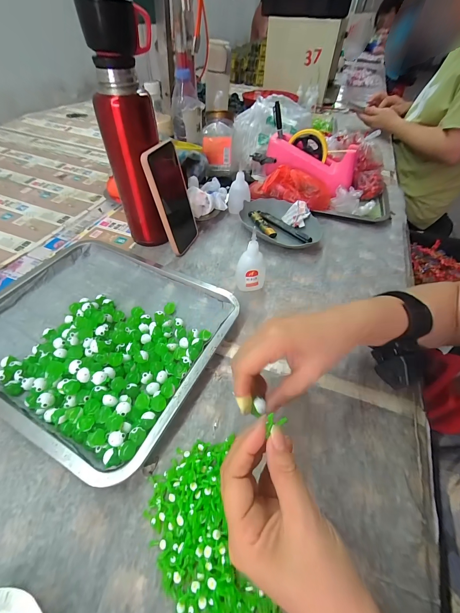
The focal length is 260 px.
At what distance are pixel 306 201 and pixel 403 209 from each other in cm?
23.1

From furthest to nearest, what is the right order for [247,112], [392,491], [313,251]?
[247,112], [313,251], [392,491]

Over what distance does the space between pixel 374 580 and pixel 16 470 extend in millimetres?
321

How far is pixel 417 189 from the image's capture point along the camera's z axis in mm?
885

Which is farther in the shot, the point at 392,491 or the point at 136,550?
the point at 392,491

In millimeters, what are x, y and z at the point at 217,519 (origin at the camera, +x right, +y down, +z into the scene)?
(-11, 176, 218)

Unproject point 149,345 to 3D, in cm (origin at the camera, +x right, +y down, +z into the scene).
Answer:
(-10.0, 4.9, 32.8)

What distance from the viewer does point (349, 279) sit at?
1.402 feet

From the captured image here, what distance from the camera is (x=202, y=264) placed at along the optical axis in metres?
0.45

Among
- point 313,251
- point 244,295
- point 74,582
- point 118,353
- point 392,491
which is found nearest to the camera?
point 74,582

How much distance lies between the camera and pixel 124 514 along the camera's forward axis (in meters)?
0.23

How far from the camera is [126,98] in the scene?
0.33 m

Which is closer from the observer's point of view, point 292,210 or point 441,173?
point 292,210

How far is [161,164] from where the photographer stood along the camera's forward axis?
1.842 feet

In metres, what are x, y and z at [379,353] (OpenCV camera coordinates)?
(0.166, 0.053, 0.294)

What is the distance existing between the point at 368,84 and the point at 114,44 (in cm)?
169.1

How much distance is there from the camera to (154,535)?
22.2 cm

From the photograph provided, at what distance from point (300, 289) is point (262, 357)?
0.24 metres

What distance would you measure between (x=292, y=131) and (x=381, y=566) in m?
0.73

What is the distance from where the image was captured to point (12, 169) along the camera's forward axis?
647 millimetres

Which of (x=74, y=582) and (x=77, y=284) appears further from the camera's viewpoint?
(x=77, y=284)

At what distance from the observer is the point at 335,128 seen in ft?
3.17

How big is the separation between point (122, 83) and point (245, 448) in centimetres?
41.8
